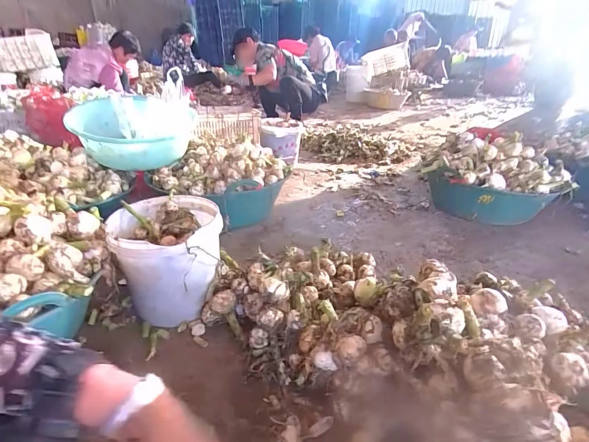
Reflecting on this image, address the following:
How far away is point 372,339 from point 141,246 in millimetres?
484

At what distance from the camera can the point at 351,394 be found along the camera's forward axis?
561 mm

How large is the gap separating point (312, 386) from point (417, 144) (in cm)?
196.9

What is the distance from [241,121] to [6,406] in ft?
5.395

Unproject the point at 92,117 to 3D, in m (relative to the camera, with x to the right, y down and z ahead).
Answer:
(-0.722, -0.370, 1.184)

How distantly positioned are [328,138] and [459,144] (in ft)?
3.151

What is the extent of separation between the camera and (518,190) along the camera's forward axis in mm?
1159

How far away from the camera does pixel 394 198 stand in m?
1.481

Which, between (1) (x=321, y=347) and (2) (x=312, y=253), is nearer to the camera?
(1) (x=321, y=347)

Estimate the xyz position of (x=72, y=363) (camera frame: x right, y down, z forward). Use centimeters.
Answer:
(-20.0, 12.8, 29.8)

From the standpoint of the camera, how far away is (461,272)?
1.014 m

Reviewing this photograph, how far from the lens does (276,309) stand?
2.214 ft

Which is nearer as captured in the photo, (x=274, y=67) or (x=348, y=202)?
(x=348, y=202)

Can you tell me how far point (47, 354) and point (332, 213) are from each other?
3.720 ft

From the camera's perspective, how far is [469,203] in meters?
1.249

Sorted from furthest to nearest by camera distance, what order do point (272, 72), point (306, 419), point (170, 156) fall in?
point (272, 72) → point (170, 156) → point (306, 419)

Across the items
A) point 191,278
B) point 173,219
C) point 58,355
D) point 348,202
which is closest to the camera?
point 58,355

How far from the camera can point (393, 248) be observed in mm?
1115

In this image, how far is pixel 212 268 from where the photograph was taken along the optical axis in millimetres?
779

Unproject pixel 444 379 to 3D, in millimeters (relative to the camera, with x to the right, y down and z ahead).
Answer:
(216, 228, 476)

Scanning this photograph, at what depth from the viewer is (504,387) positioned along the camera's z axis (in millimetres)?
385

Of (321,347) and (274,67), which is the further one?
(274,67)

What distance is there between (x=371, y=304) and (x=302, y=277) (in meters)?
0.158
